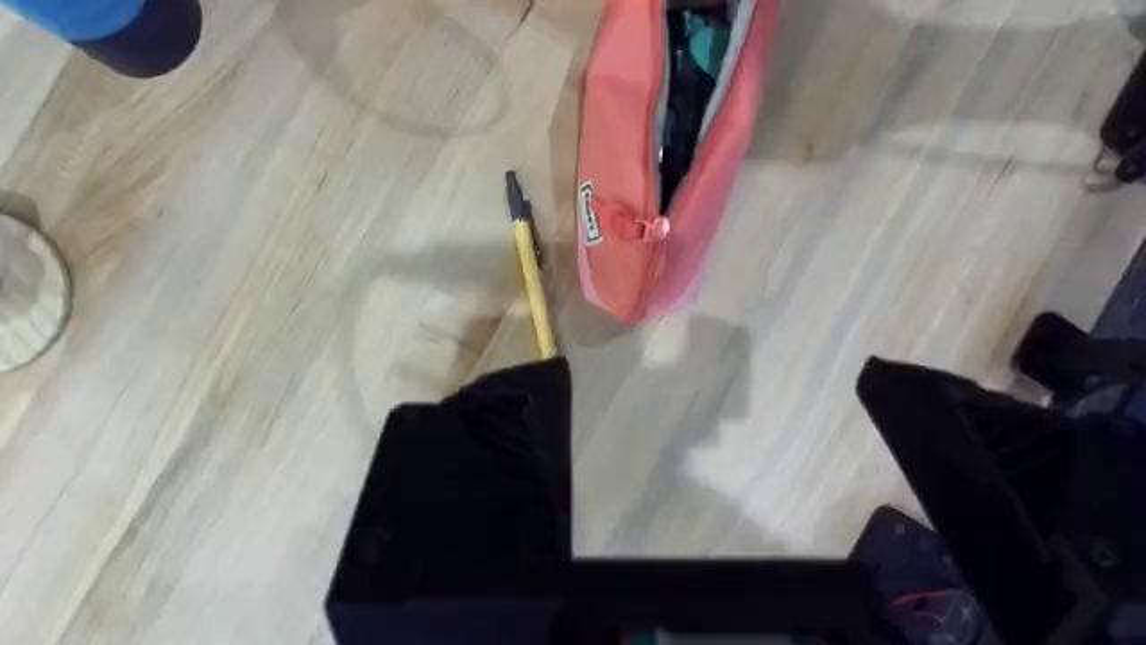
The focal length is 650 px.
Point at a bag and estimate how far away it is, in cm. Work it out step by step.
Position in the image: (638, 223)
Endpoints: (581, 137), (736, 168)
Size in pixels = sqrt((736 - 581)^2 + (168 - 137)^2) = 158 px
Real size ≈ 9.1 cm
Distance from the camera = focal length * real size / size in pixels = 650 * 9.1 / 158 = 37.4 cm
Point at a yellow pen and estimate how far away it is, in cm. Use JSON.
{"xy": [520, 205], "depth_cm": 42.4}
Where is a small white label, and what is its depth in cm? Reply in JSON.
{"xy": [591, 221], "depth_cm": 39.1}
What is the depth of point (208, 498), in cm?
42.2
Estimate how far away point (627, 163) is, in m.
0.354
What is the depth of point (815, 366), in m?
0.447
